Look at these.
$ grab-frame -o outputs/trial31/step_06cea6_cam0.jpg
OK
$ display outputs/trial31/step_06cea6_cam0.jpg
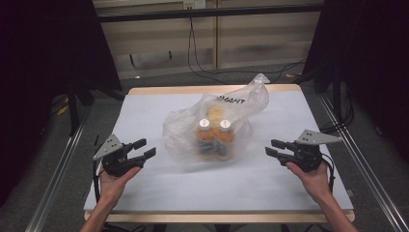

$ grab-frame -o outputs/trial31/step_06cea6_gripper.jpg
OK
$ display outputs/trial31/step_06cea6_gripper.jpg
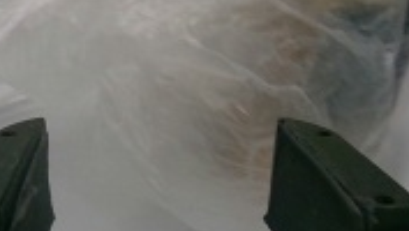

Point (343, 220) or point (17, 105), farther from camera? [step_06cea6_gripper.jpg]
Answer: Point (17, 105) is the more distant one.
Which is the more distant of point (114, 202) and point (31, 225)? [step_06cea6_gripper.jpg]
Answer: It would be point (114, 202).
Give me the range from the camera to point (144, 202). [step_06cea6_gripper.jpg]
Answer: The camera is 264 mm from point (144, 202).
